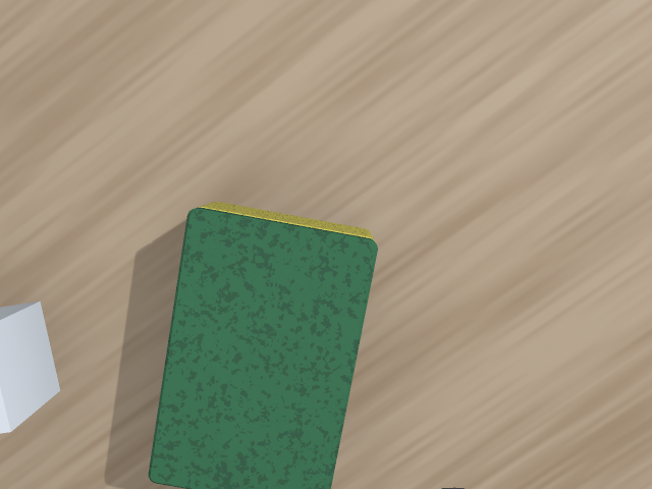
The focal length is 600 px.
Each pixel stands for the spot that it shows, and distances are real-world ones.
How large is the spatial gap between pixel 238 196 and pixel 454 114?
0.084m

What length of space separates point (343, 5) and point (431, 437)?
0.538ft

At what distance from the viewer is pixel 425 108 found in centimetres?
21.5

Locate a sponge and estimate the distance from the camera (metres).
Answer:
[260,349], 0.192 metres

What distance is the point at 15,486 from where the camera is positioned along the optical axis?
237 millimetres

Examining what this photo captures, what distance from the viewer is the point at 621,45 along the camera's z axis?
0.211 meters

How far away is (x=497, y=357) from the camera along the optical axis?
22.7cm

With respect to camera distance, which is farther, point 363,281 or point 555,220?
point 555,220

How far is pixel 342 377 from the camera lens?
7.58 inches

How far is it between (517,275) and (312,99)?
99mm

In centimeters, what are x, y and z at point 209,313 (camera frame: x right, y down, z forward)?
(-3.7, 2.2, 19.0)

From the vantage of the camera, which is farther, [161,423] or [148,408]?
[148,408]

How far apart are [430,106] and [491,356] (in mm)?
96

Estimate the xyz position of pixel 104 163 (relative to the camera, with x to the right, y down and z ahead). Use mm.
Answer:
(-81, -30, 219)

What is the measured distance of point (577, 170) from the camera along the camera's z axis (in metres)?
0.217

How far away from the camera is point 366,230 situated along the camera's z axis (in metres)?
0.213

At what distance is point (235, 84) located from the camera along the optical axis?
0.704 ft
